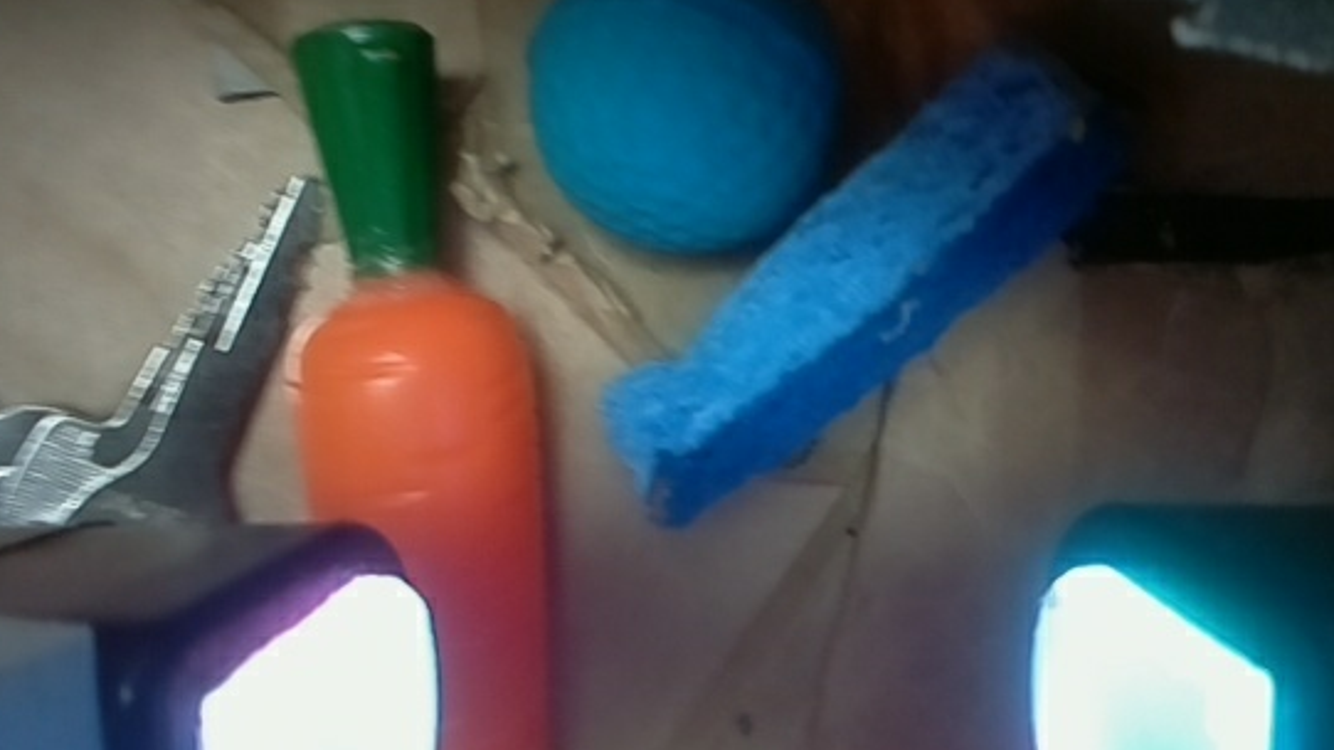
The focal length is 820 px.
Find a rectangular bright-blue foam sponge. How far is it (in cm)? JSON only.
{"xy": [1007, 159], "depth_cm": 9.2}
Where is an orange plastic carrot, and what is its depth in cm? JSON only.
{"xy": [415, 373], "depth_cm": 9.7}
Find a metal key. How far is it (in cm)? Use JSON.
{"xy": [163, 452], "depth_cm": 11.2}
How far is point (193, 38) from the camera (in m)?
0.119
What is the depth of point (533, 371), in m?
0.125
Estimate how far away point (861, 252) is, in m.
0.096
